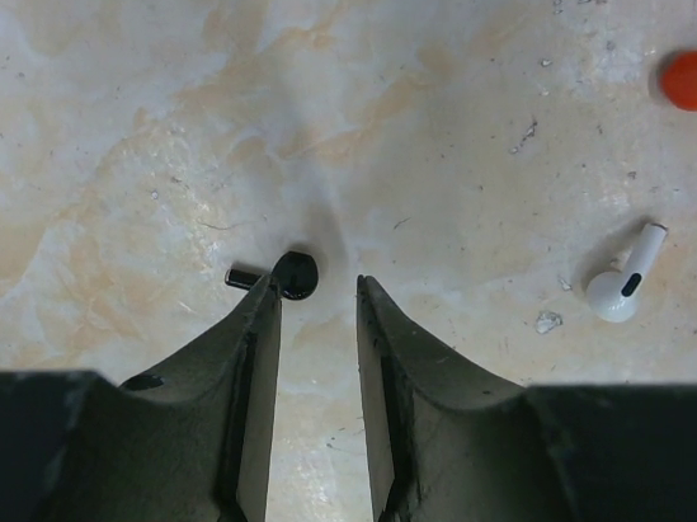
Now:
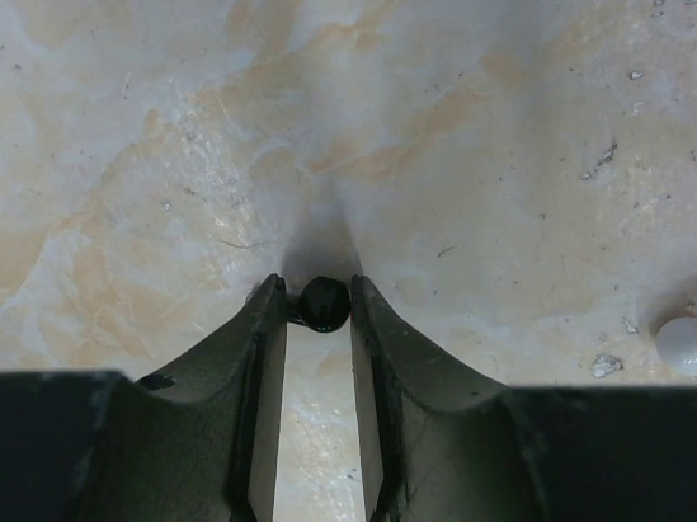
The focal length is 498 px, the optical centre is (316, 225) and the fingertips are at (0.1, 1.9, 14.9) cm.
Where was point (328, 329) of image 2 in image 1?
[299, 296]
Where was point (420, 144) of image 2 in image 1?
[372, 128]
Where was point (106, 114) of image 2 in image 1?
[99, 114]
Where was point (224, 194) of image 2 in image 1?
[204, 181]
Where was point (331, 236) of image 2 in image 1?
[300, 215]
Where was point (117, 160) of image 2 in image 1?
[109, 154]
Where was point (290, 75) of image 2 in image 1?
[258, 73]
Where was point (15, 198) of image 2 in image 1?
[17, 194]
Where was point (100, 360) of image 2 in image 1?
[95, 344]
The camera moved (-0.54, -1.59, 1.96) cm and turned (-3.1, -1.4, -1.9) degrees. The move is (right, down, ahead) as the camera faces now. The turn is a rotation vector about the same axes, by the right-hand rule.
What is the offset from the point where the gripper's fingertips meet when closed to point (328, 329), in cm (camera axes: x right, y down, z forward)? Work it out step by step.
Same point in image 1: (299, 296)
Lens distortion: small
Corrected for the turn = (299, 296) rotated by (3.1, 1.4, 1.9) degrees = (309, 268)
Disparity in y = 268 - 329 = -61 px
Pixels from centre = 268 - 225 = 43 px
Depth = (focal length * move down - pixels from centre * move ahead) / disparity = (498 * (-1.59) - 43 * 1.96) / (-61) = (-791.82 - 84.28) / (-61) = -876.1 / (-61) = 14.4 cm
Right of the camera = (x - centre x) * depth / focal length = (328 - 316) * 14.4 / 498 = 0.3 cm
Down from the camera = (y - centre y) * depth / focal length = (329 - 225) * 14.4 / 498 = 3.0 cm
Offset = (right, down, depth) - fingertips = (0.3, 3.0, 14.4) - (0.1, 1.9, 14.9) = (0.2, 1.1, -0.5) cm
Is that point where the fingertips would close? yes
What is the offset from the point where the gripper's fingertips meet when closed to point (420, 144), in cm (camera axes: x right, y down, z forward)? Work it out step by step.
Same point in image 1: (372, 128)
Lens distortion: small
Corrected for the turn = (372, 128) rotated by (3.1, 1.4, 1.9) degrees = (389, 102)
Disparity in y = 102 - 144 = -42 px
Pixels from centre = 102 - 225 = -123 px
Depth = (focal length * move down - pixels from centre * move ahead) / disparity = (498 * (-1.59) - (-123) * 1.96) / (-42) = (-791.82 - (-241.08)) / (-42) = -550.74 / (-42) = 13.1 cm
Right of the camera = (x - centre x) * depth / focal length = (420 - 316) * 13.1 / 498 = 2.7 cm
Down from the camera = (y - centre y) * depth / focal length = (144 - 225) * 13.1 / 498 = -2.1 cm
Offset = (right, down, depth) - fingertips = (2.7, -2.1, 13.1) - (0.1, 1.9, 14.9) = (2.6, -4.0, -1.8) cm
Is that point where the fingertips would close? no
